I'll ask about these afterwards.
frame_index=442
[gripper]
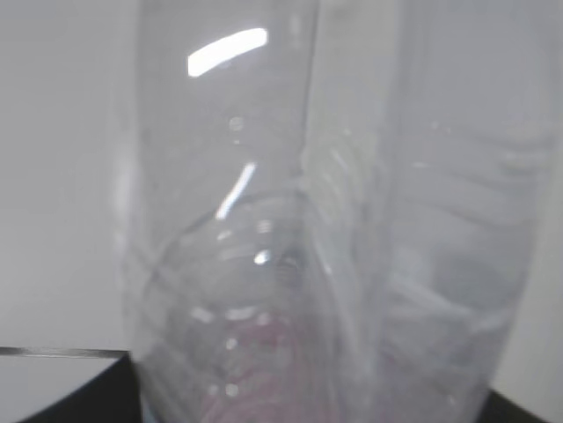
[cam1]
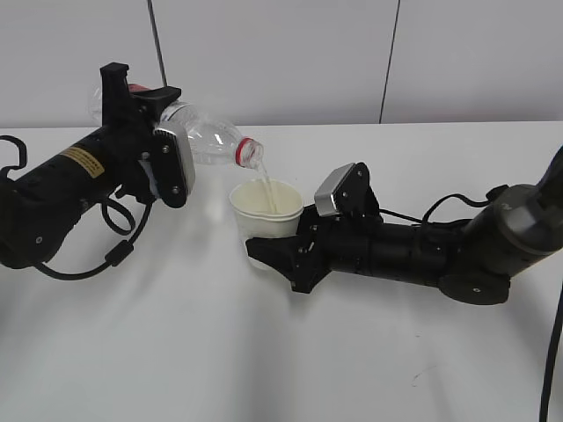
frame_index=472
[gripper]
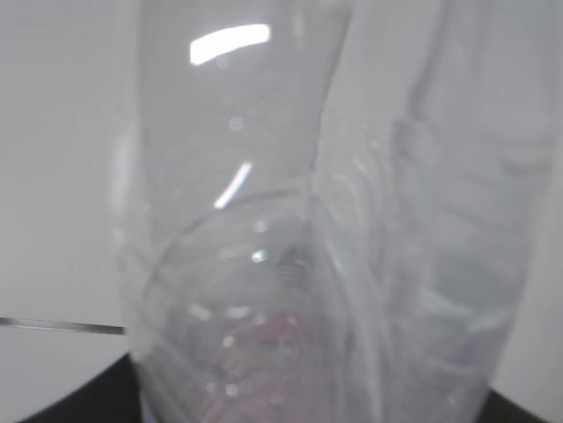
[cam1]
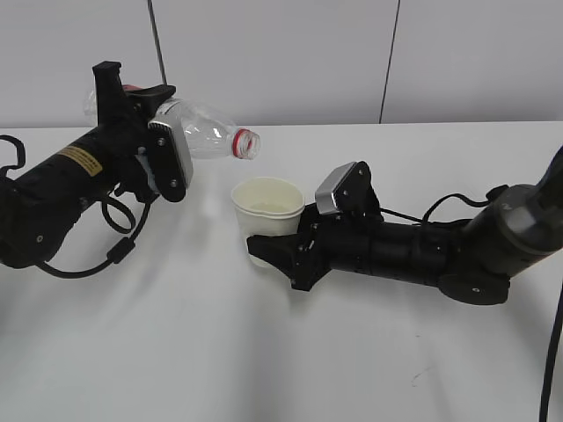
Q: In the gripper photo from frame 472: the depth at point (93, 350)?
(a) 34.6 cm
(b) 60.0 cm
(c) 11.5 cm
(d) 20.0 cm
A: a
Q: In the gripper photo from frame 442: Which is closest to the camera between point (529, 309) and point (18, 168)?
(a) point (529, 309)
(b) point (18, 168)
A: a
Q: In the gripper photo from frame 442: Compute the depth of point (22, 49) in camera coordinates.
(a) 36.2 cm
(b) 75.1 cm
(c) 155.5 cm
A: a
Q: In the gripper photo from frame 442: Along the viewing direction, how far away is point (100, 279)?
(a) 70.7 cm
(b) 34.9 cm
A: b
